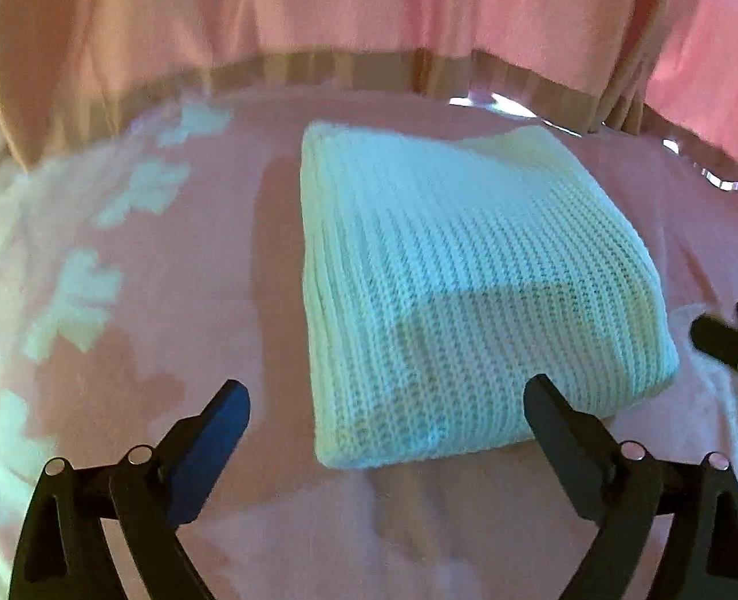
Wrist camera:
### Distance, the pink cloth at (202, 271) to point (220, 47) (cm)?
About 31.8 centimetres

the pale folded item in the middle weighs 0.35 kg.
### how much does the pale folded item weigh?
it weighs 0.35 kg.

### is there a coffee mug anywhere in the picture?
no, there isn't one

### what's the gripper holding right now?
nothing, it looks empty

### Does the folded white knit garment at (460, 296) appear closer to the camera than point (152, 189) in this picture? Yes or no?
Yes

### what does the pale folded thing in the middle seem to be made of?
it looks like it's made of knitted yarn.

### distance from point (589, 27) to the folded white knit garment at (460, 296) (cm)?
About 45.1 centimetres

